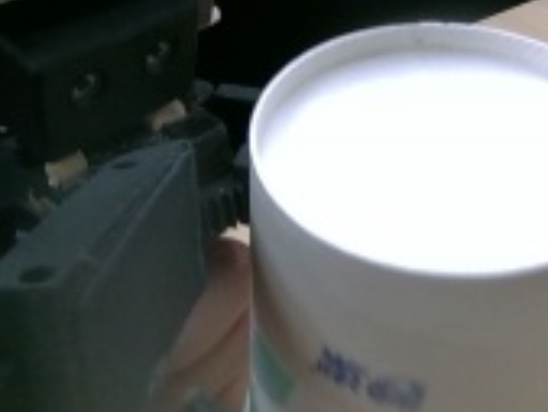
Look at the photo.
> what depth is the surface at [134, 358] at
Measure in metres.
approx. 0.078 m
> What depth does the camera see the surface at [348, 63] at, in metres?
approx. 0.107 m
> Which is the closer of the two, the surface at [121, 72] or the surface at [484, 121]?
the surface at [484, 121]
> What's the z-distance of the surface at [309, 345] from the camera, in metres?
approx. 0.093 m
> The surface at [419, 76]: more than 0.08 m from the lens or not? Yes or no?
yes
